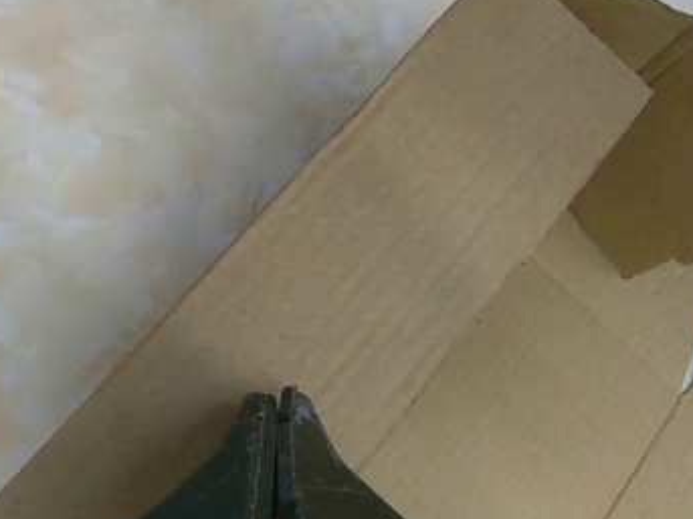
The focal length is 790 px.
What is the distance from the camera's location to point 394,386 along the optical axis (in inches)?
6.10

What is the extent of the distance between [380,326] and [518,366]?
0.122 metres

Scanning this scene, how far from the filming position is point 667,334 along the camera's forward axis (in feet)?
0.948

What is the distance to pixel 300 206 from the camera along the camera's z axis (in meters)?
0.162

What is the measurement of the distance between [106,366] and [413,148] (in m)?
0.116

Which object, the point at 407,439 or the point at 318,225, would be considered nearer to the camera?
the point at 318,225

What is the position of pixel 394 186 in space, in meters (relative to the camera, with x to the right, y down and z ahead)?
(0.010, -0.015, 0.170)

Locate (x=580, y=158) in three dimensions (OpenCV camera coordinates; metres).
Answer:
(0.052, -0.022, 0.185)

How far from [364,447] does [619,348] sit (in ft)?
0.526

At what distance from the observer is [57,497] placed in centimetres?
13.0

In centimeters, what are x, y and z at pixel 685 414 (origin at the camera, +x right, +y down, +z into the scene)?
(11.8, 5.5, 28.3)

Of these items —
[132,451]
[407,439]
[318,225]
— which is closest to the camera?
[132,451]

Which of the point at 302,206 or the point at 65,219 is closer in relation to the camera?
the point at 302,206

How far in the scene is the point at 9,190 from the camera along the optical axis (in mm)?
233

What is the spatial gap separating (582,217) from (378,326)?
0.481ft

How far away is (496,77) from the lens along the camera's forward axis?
0.610 ft

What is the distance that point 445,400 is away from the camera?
0.256 metres

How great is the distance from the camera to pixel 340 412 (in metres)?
0.150

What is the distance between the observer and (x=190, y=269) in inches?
9.61

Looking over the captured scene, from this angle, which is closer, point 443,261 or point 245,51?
point 443,261

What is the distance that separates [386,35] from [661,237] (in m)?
0.115

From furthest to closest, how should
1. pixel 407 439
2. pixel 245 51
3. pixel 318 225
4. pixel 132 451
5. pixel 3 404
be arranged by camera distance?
pixel 245 51
pixel 407 439
pixel 3 404
pixel 318 225
pixel 132 451

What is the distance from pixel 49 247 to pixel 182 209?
0.043 meters
